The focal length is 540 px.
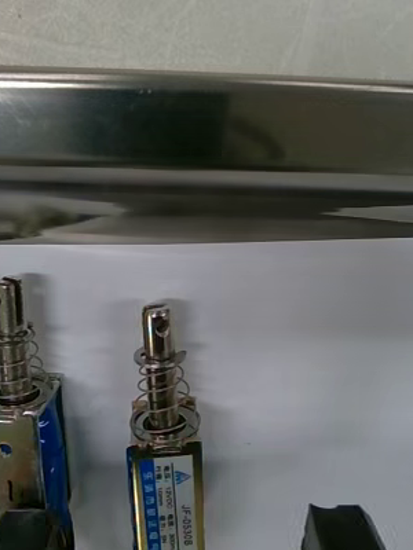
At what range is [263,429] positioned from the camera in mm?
119

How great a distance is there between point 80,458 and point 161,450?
0.023m

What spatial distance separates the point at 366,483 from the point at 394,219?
0.204 ft

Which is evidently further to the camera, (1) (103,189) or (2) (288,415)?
(2) (288,415)

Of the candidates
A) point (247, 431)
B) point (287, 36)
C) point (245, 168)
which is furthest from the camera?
point (247, 431)

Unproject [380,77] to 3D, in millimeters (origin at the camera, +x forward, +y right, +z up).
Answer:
(101, 32, 37)

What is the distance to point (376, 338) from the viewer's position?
0.116m

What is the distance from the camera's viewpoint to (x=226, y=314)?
4.33 inches

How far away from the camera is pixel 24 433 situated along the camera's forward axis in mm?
96

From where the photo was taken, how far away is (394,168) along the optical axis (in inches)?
2.94

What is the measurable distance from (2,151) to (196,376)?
0.206ft

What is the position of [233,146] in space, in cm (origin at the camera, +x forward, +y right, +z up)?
(7.1, 0.3, 1.7)

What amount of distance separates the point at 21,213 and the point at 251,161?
44 millimetres

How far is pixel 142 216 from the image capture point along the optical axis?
9.9cm

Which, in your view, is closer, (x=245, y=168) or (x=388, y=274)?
(x=245, y=168)

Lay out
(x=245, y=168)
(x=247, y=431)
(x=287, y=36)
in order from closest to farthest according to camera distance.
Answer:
(x=245, y=168) < (x=287, y=36) < (x=247, y=431)

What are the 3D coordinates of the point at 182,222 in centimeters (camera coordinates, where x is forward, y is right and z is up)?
(10.1, -0.5, 1.0)

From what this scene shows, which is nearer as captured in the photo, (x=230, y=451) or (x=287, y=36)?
(x=287, y=36)

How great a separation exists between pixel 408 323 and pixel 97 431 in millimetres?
70

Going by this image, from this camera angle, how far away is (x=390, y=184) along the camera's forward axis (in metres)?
0.080

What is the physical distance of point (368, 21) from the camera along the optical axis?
9.8cm

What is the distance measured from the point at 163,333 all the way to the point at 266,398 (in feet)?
0.094

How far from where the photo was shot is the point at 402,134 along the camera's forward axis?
0.073 m
